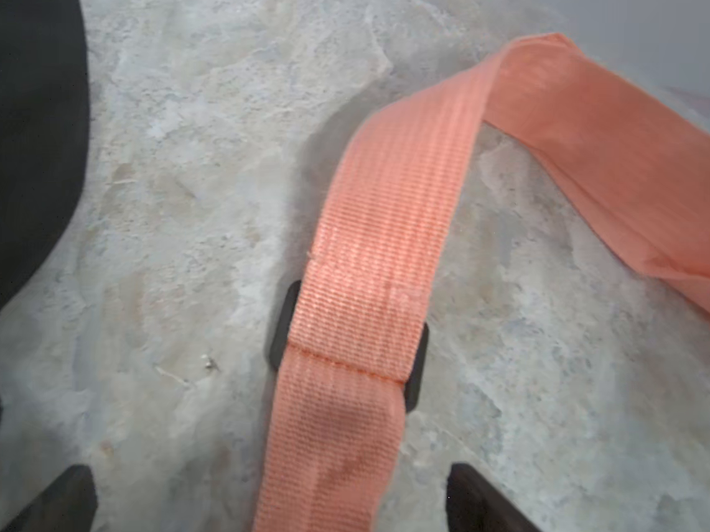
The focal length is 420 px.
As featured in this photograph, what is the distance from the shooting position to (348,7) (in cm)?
20.6

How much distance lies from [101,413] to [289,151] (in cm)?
10.7

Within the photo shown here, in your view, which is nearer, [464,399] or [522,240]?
[464,399]

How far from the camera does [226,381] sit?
0.402ft

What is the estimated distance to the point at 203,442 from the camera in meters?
0.11

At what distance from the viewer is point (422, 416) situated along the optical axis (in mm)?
140

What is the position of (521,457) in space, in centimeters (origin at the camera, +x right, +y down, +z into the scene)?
(5.0, 5.6, 14.7)

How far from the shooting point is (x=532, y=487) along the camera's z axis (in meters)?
0.14

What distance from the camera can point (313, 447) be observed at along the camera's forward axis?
11.9 centimetres

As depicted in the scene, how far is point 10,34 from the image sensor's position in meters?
0.10

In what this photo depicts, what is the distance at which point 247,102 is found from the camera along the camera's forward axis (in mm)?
163

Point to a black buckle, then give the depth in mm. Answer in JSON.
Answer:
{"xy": [280, 327], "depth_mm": 132}

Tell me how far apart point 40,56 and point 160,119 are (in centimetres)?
4.4

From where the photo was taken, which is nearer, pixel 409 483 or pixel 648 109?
pixel 409 483

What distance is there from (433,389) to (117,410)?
97mm

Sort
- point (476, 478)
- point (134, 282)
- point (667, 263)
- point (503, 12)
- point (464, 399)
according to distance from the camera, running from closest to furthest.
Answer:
point (476, 478) < point (134, 282) < point (464, 399) < point (667, 263) < point (503, 12)

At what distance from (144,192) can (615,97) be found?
18.3cm

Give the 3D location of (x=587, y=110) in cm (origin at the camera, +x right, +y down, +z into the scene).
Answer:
(9.1, -6.0, 18.9)
